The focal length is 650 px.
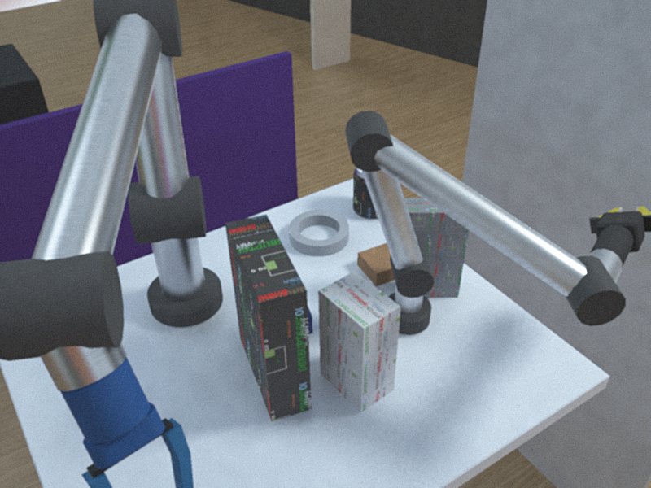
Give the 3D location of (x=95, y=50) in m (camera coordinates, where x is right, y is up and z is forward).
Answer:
(-1.430, 1.207, 4.073)

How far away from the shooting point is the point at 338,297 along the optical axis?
0.838 metres

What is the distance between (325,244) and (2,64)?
1.550 meters

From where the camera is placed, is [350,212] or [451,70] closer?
[350,212]

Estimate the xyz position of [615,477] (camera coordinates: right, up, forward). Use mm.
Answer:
(666, -537, 1503)

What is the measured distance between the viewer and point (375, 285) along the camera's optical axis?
109.6cm

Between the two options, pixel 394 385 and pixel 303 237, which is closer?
pixel 394 385

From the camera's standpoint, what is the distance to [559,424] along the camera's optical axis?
63.24 inches

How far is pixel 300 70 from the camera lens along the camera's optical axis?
3.798 meters

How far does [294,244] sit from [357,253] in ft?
0.402

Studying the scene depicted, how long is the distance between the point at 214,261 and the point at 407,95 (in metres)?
2.592

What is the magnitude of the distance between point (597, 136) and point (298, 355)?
74.8cm

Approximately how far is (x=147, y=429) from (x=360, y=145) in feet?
1.322

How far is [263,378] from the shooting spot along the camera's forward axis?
864 mm

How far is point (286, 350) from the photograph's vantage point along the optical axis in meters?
0.811

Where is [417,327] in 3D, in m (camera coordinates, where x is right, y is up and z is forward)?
(0.141, -0.127, 0.996)

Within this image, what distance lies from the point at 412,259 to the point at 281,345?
9.57 inches

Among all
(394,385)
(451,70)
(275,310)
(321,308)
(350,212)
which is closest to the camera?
(275,310)

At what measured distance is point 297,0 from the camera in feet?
14.377

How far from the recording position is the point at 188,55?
3.986 metres

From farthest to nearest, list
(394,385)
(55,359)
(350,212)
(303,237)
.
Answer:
(350,212) → (303,237) → (394,385) → (55,359)

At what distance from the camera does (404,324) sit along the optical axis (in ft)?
3.248
